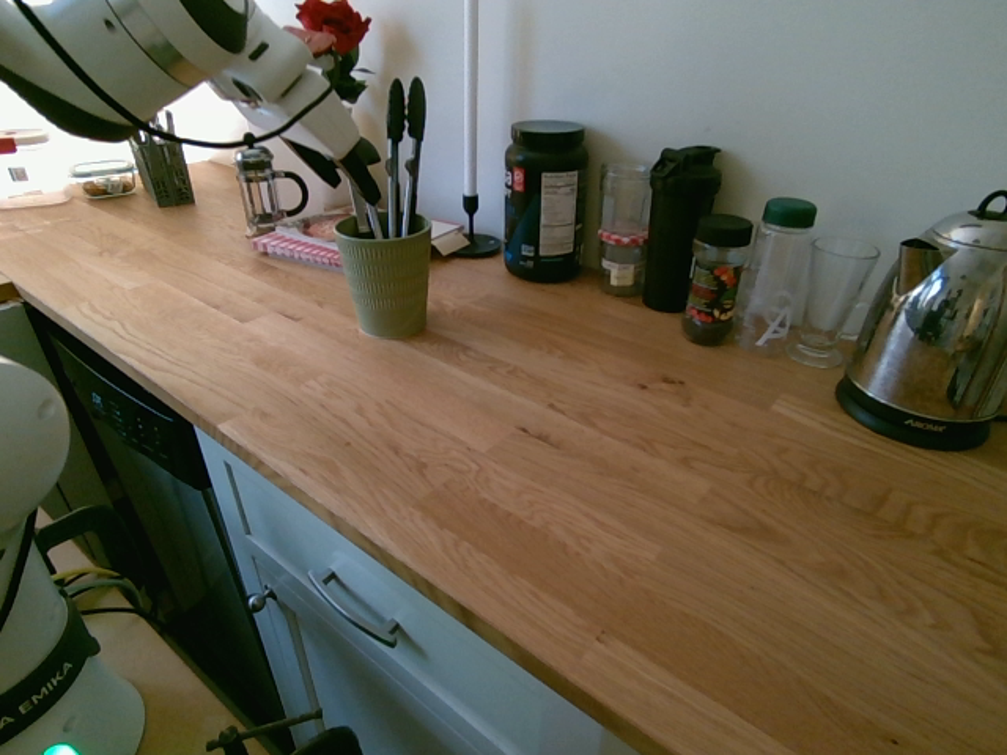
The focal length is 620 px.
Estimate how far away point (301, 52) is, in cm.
55.8
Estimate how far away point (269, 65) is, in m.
0.56
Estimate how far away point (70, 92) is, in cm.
48.0
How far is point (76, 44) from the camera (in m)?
0.46
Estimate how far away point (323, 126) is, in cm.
58.9
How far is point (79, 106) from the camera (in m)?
0.49
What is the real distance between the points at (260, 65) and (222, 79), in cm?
4.5
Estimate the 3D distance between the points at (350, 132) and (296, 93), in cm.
5.9
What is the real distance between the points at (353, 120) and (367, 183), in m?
0.10
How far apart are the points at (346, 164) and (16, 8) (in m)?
0.29
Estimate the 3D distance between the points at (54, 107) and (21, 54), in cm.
4.0
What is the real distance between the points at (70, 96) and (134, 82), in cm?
5.4
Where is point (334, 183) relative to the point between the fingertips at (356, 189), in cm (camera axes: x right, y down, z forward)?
-3.2, -1.4, 1.9
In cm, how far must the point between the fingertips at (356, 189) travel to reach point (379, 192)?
4.7
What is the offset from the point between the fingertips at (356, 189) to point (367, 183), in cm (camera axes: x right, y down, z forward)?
2.5, 0.8, -5.1
